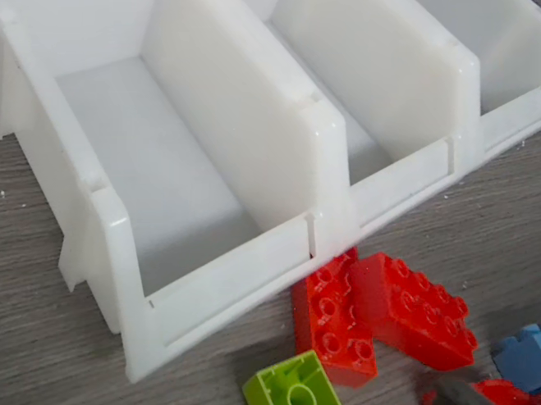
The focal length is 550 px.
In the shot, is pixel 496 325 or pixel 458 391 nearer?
pixel 458 391

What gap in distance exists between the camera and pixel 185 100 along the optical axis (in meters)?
0.330

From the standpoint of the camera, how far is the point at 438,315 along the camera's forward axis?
313 millimetres

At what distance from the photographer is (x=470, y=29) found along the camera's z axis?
1.485 ft

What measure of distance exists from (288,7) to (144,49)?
0.400 feet

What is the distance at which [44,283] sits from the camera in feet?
0.837

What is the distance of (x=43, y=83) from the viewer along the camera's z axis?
217mm

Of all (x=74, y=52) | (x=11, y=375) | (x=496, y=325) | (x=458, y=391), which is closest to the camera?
(x=458, y=391)

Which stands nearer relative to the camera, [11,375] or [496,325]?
[11,375]

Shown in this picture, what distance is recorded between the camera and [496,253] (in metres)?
0.394

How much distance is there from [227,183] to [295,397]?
11.3cm

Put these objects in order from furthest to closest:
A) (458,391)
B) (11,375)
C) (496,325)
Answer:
(496,325) → (11,375) → (458,391)

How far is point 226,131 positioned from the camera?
1.019 feet

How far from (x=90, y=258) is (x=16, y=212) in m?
0.060

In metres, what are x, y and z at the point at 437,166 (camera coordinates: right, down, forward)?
(0.091, -0.023, 0.346)

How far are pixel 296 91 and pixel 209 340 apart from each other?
0.397 feet

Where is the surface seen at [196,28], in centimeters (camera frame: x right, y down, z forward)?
(-4.1, -9.2, 29.9)

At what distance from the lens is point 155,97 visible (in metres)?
0.341

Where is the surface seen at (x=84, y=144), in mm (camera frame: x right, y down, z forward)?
(-75, -22, 210)

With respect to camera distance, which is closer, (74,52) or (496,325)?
(74,52)

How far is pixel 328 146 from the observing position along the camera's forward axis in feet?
0.898

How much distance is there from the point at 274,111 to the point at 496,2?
0.242 m

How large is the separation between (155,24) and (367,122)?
0.522 ft
